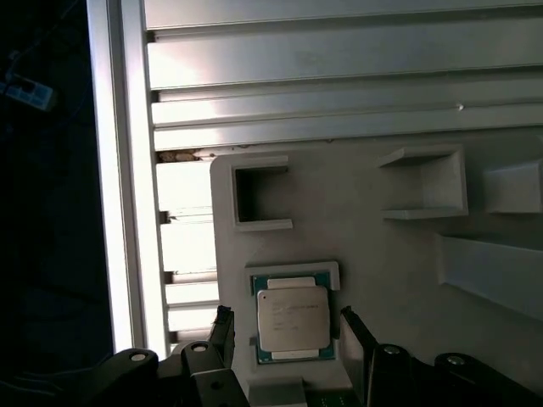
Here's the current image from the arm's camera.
Q1. Guess how far the small square silvery-grey cpu seen at x=292, y=318 is from the lens.
A1. Approximately 7.9 inches.

Q2. Guess how far pixel x=459, y=122 is from the lens.
A2. Approximately 8.7 inches.

Q3. Guess how far the pale grey holder plate seen at x=390, y=254 is from the lens.
A3. Approximately 8.5 inches.

Q4. Guess how far pixel x=198, y=292 is from the lens.
A4. Approximately 8.8 inches.

Q5. Guess how far pixel x=246, y=125 is from the lens.
A5. Approximately 8.7 inches.

Q6. Guess how far pixel x=89, y=89 is from the lens.
A6. Approximately 41.0 inches.

Q7. Does pixel x=366, y=262 lie beyond 20 inches of the camera? Answer yes or no.
A7. no

Q8. How far is pixel x=109, y=151 from me, looking through this camera?
A8. About 8.6 inches.

